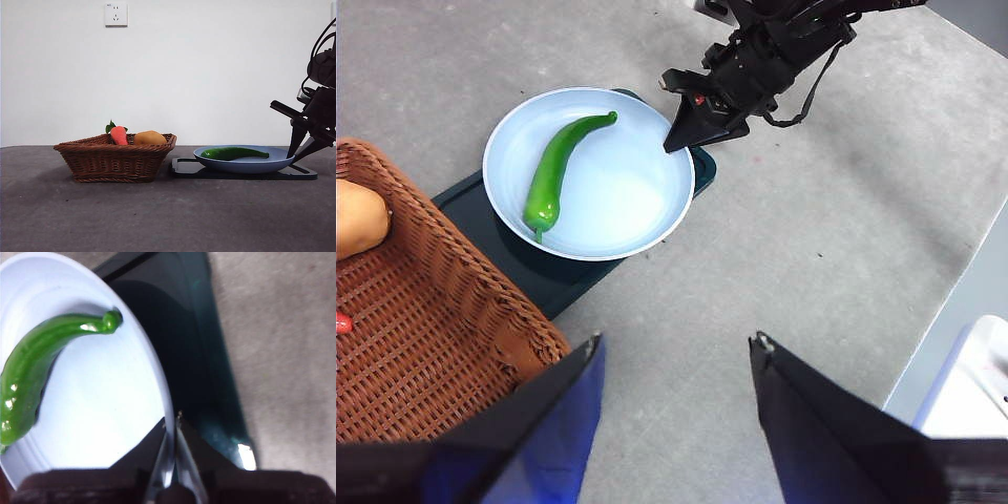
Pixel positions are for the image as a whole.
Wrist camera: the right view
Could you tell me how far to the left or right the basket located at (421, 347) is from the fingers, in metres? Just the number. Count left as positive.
+0.202

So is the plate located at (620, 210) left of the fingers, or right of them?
left

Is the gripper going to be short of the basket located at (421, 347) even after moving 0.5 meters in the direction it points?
Nope

